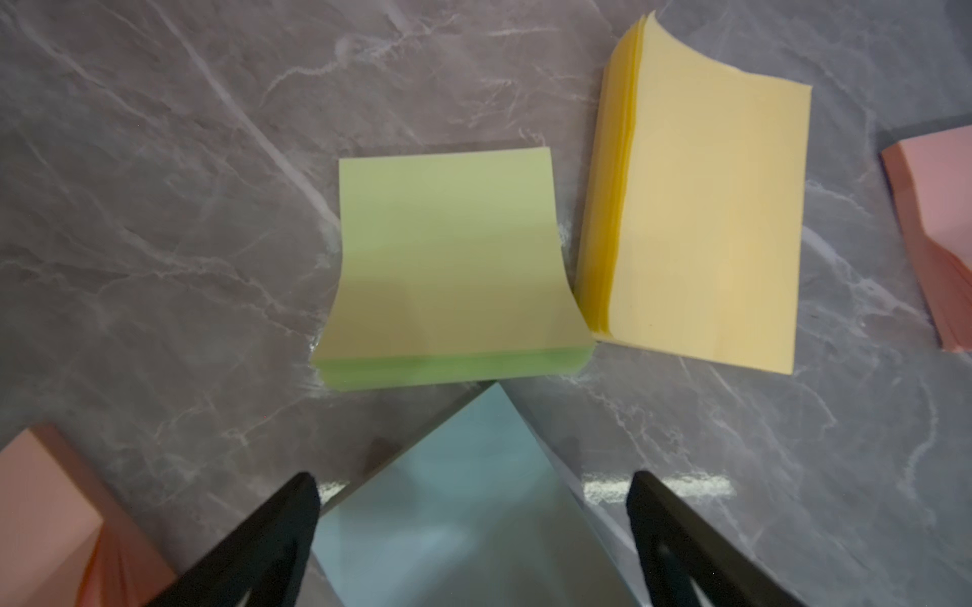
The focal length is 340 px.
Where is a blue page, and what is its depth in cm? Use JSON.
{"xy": [463, 527], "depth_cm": 10.8}
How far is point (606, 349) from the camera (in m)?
0.126
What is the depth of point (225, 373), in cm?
12.2
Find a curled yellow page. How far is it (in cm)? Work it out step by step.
Position in the image: (700, 268)
Edges: (680, 354), (718, 62)
Size in pixels = √((718 − 680)² + (354 − 62)²) = 294 px
True size ≈ 10.1 cm
Depth = focal length × true size ÷ size in pixels = 340 × 10.1 ÷ 294 = 11.7 cm
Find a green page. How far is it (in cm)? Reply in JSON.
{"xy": [460, 251], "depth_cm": 11.9}
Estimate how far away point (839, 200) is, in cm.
13.5
